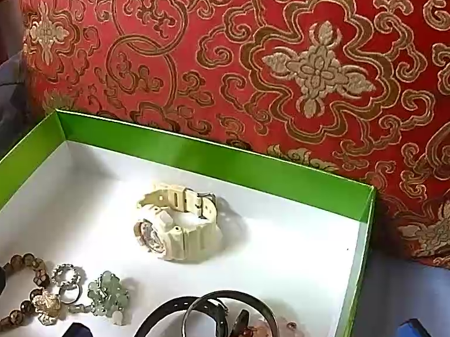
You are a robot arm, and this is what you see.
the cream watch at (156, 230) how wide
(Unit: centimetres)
6.0 centimetres
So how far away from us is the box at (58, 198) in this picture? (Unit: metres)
0.302 metres
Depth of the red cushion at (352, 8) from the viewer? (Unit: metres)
0.151 metres
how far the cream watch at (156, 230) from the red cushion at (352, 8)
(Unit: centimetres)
18.3 centimetres
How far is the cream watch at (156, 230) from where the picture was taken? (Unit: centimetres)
24.1 centimetres
